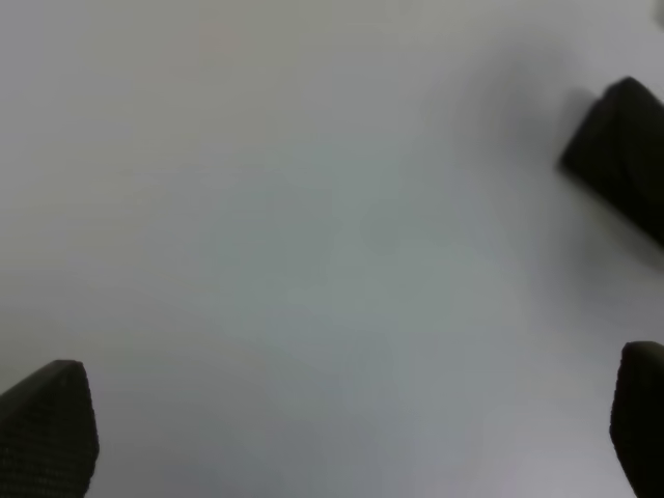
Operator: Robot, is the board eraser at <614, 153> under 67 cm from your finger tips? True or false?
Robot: True.
